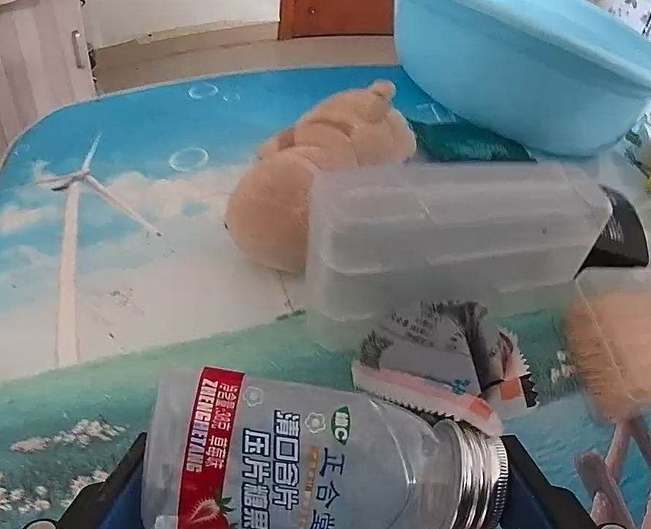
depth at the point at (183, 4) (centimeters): 136.0
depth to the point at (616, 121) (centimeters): 23.7
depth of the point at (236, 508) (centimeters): 7.8
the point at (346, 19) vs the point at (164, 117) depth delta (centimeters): 139.2
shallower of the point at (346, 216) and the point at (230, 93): point at (346, 216)
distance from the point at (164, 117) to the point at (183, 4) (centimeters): 144.2
